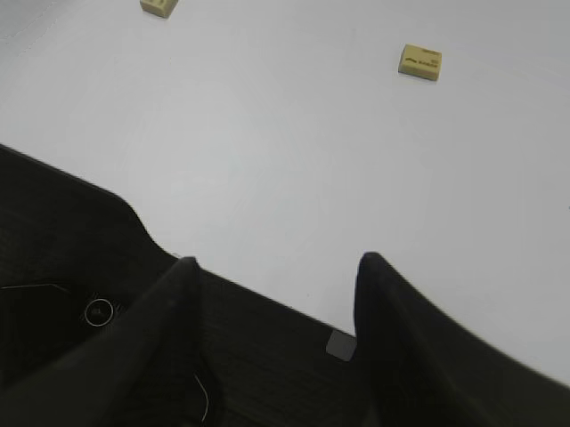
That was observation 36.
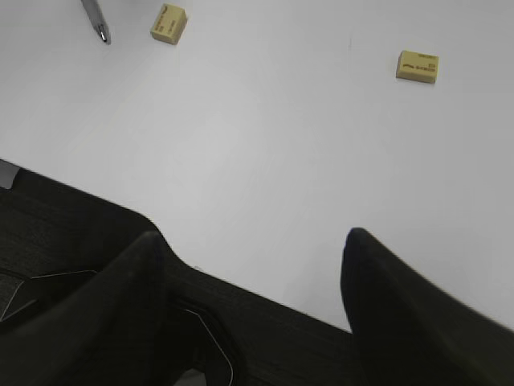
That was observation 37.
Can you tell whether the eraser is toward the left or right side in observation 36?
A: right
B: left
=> A
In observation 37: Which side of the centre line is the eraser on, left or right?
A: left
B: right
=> B
